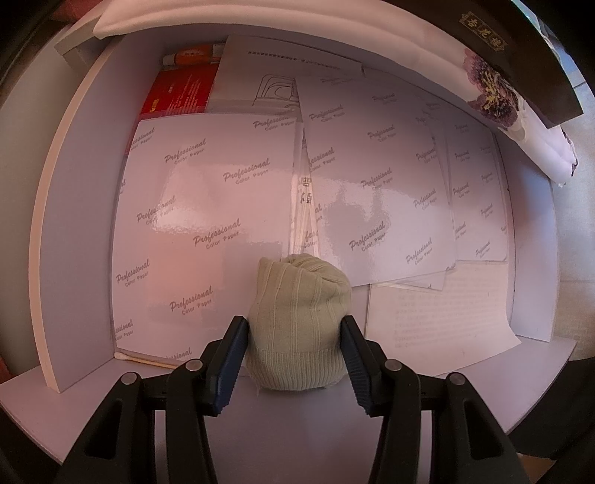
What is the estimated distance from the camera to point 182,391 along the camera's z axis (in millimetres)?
58

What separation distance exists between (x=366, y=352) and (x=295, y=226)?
86mm

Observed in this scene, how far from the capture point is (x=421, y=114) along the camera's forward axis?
161mm

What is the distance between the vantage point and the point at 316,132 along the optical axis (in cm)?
14.4

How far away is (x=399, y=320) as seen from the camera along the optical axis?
0.156 meters

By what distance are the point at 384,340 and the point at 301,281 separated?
0.307 ft

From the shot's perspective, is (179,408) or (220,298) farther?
(220,298)

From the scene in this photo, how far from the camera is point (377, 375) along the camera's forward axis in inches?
2.70

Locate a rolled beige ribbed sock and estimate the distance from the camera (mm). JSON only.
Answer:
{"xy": [299, 324], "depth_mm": 107}

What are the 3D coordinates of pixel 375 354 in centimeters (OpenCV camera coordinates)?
(3.3, 3.9, 8.0)

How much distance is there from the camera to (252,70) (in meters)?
0.138

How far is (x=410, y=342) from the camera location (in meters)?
0.157

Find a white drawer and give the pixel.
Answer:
(77,223)

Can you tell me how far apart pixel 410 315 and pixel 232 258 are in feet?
0.450

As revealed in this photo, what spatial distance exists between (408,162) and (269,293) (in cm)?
14.7

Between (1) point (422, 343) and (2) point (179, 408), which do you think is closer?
(2) point (179, 408)

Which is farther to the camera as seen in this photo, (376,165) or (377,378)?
(376,165)

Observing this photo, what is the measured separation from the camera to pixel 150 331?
0.131 meters

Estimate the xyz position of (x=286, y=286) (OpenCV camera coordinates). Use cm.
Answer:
(-0.3, 1.5, 10.9)
